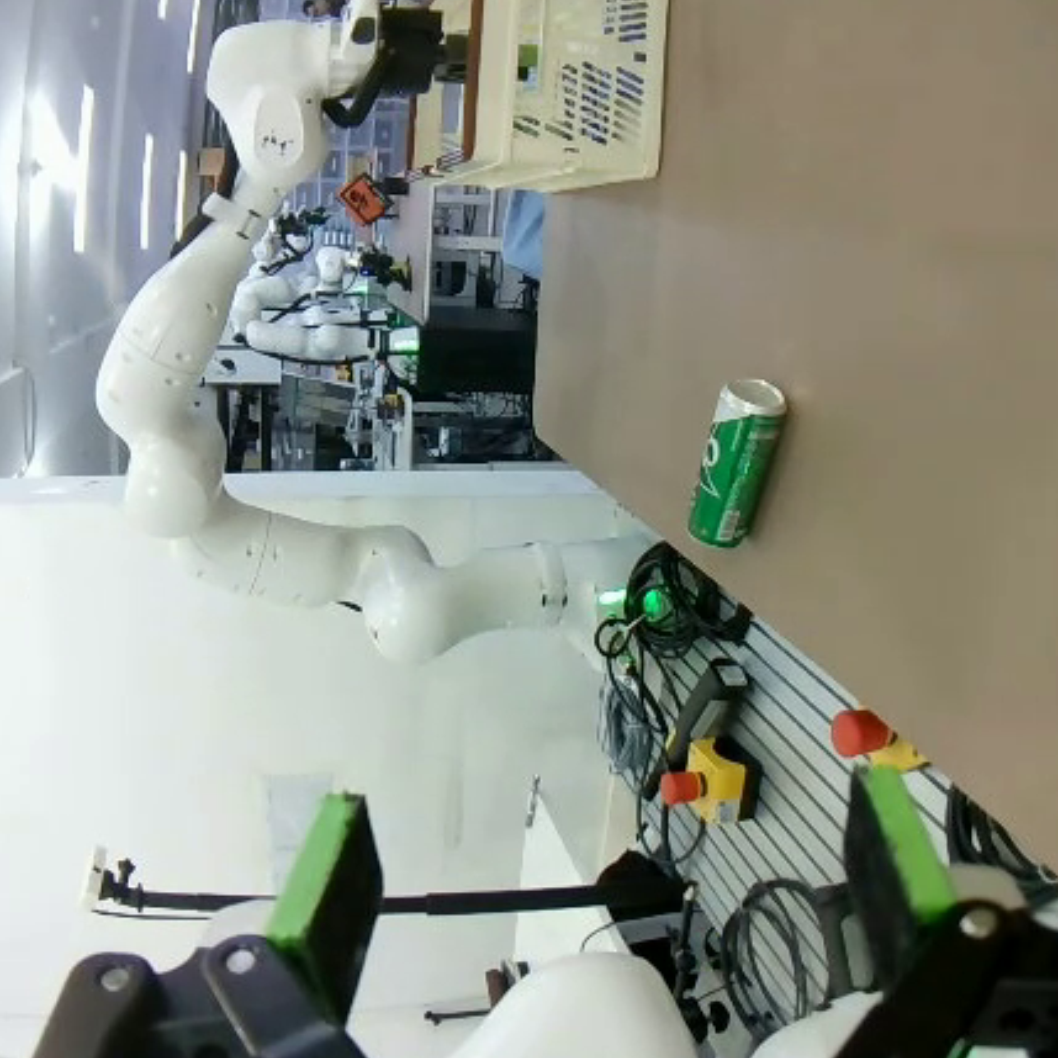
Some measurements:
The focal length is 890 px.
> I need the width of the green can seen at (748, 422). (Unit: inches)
2.0 in
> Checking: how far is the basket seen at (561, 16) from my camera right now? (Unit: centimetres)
78.7 cm
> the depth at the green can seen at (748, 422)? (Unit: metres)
0.663 m
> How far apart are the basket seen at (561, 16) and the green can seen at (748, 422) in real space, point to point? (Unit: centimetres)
46.3 cm
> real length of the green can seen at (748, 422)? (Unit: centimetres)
14.0 cm
